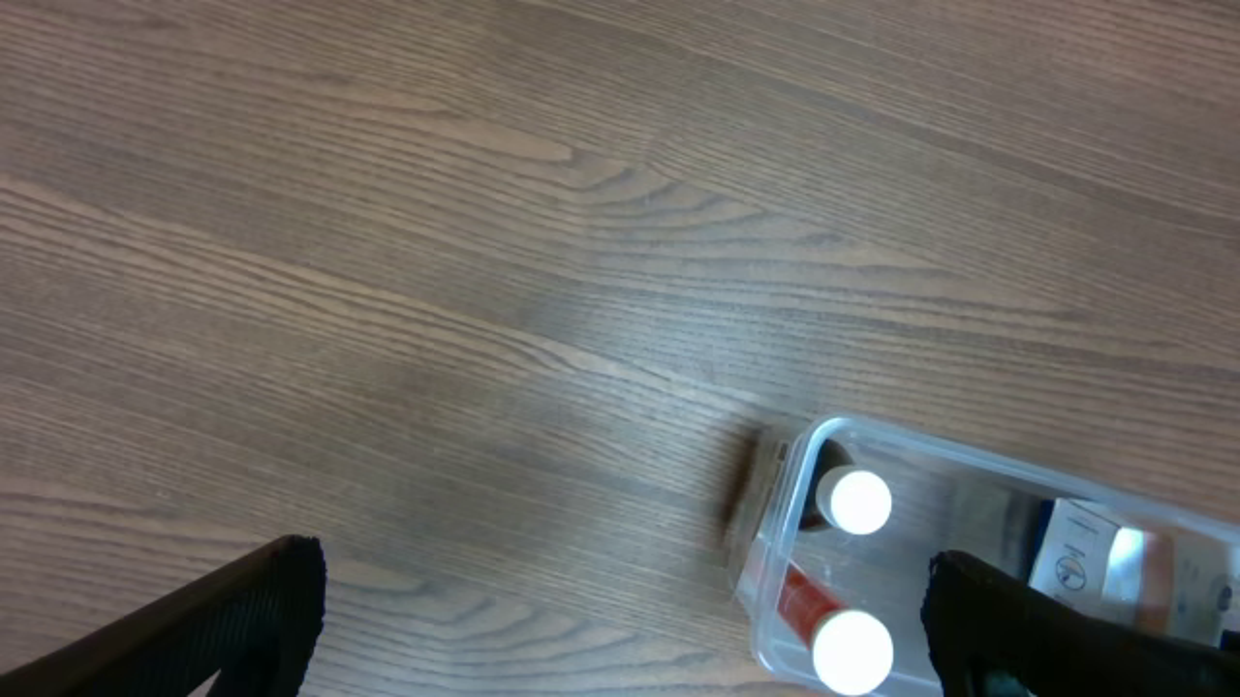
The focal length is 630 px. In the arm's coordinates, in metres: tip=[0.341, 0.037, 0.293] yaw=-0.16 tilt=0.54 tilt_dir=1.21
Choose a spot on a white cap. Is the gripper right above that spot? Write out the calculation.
White cap: pixel (855, 649)
Going straight down, the gripper lands at: (563, 439)
Offset right in the image ≈ 0.119 m
Offset up in the image ≈ -0.078 m
Image right, in the arm's axes = (cos(yaw), sin(yaw)) = (cos(-0.16), sin(-0.16)) = (0.987, -0.159)
Image up, in the arm's axes = (-sin(yaw), cos(yaw)) = (0.159, 0.987)
Move = offset right × image right + offset up × image up = 0.119 × (0.987, -0.159) + (-0.078) × (0.159, 0.987) = (0.105, -0.096) m
Goal = tip + move = (0.341, 0.037) + (0.105, -0.096) = (0.446, -0.059) m
Distance to move = √(0.105² + (-0.096)²) = 0.142 m
Lined up (within 0.02 m)? 0.142 ≥ 0.02, so no
